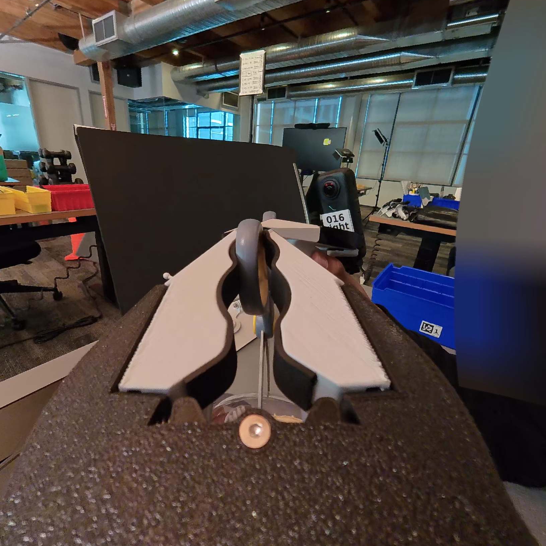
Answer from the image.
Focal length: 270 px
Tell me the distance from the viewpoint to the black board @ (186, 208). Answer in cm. 45.1
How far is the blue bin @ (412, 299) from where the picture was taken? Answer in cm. 65.0
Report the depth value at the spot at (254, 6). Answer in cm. 269.6
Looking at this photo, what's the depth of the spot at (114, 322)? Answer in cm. 176.8
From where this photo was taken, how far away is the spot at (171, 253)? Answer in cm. 42.8
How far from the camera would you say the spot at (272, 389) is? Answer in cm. 48.3
